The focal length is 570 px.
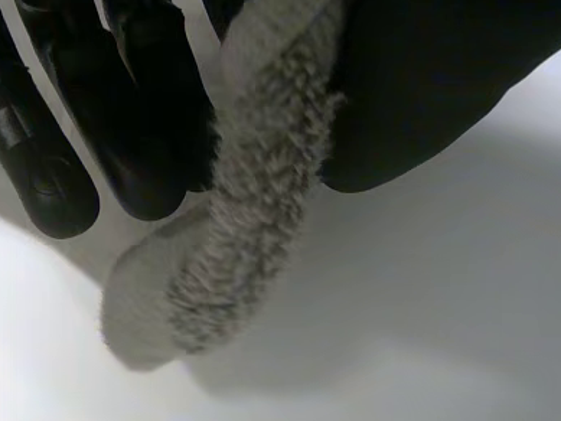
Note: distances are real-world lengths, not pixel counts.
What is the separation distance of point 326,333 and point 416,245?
3.7cm

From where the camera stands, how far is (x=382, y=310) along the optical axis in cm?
16.5

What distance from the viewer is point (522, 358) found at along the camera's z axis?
147 mm

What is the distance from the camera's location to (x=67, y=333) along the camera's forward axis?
0.22 m

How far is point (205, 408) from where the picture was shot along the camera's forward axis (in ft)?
0.61

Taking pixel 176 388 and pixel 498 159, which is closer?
pixel 498 159

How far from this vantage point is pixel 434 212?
16.4cm

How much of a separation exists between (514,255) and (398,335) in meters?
0.04

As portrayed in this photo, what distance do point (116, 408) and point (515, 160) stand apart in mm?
157

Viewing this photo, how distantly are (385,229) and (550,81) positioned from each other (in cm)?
5.7

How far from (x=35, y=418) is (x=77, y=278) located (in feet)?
0.20

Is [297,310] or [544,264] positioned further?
[297,310]

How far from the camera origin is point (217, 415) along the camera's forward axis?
0.600 feet

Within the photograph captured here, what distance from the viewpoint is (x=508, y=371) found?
5.82 inches

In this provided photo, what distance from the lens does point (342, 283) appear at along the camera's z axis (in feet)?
0.57

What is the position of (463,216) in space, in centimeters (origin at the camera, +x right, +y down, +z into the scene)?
(4.9, 0.2, 16.0)

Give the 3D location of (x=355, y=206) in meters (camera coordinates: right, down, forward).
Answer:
(0.022, -0.001, 0.176)

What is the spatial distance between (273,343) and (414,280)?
48 mm

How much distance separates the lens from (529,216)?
0.15m

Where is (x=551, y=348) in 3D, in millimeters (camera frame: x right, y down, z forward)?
(65, 34, 144)
